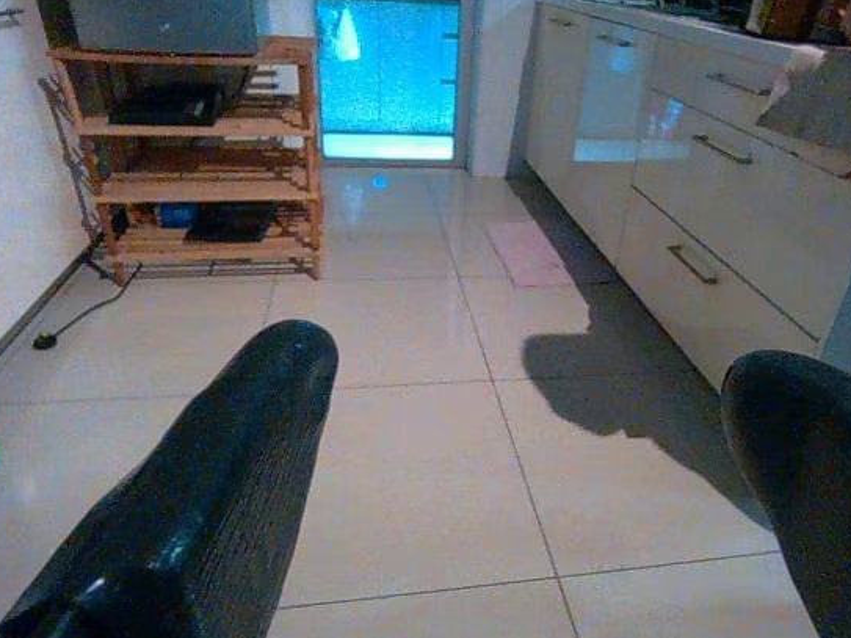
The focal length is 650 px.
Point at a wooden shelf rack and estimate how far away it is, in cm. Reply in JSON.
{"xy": [279, 177], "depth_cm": 164.1}
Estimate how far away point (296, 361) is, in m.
0.092
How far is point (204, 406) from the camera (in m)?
0.075
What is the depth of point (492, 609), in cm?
90.8
